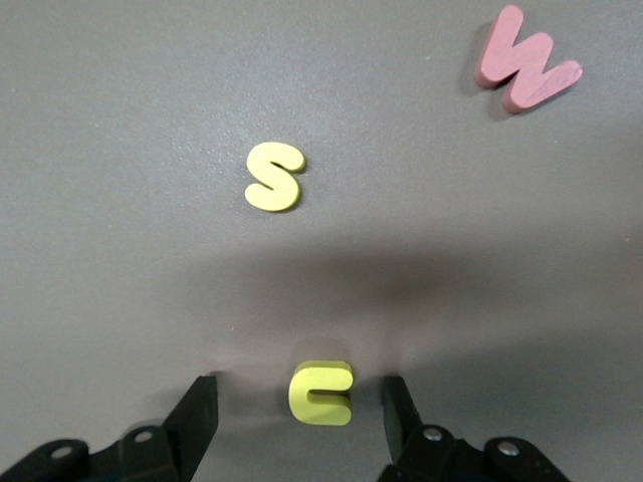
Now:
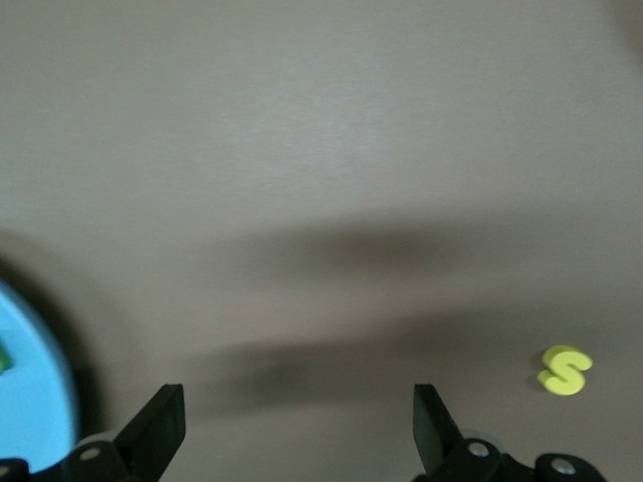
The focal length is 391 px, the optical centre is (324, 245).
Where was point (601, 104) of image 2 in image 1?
out of view
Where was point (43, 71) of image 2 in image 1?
out of view
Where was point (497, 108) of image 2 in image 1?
out of view
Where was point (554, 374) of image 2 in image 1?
[259, 182]
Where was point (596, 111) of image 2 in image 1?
out of view
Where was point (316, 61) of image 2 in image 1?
out of view
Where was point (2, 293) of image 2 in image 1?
out of view
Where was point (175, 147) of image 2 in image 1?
out of view
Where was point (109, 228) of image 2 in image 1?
out of view
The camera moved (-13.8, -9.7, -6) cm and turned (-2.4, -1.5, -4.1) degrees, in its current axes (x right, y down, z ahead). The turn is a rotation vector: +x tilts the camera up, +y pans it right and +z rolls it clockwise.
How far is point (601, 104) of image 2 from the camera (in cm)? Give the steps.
In image 1: out of view, so can't triangulate
Depth by eye: about 18.5 cm
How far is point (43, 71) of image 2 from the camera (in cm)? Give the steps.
In image 1: out of view, so can't triangulate
Depth by eye: about 19.9 cm
